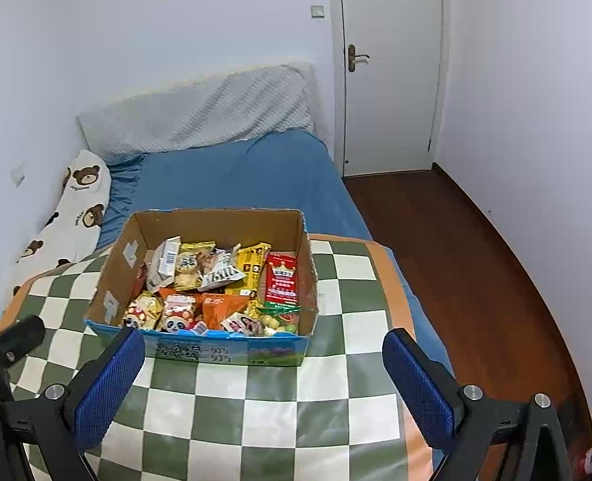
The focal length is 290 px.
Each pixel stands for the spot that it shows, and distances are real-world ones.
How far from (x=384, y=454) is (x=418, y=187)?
2.129 meters

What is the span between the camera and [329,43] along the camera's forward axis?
4.969ft

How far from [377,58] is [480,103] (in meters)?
0.769

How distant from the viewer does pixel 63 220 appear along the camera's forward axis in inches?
42.90

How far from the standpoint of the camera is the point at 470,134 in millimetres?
1730

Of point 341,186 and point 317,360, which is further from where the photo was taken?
point 341,186

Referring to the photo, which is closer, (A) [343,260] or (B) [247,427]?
(B) [247,427]

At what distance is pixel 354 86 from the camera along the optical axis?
1742 mm

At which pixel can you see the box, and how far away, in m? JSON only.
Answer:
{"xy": [212, 276], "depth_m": 0.466}

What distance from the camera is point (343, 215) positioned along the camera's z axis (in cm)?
117.7

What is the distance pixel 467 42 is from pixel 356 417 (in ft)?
7.258

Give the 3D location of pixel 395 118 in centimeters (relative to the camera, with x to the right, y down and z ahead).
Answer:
(75.7, -90.7, 195.8)

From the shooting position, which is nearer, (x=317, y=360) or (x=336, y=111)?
(x=317, y=360)

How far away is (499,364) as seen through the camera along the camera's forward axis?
3.648ft

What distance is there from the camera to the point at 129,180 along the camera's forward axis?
56.84 inches

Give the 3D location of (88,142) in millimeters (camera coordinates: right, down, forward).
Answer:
(-1383, -683, 1520)

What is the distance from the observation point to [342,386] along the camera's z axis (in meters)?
0.404

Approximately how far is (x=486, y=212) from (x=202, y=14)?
225.6 centimetres
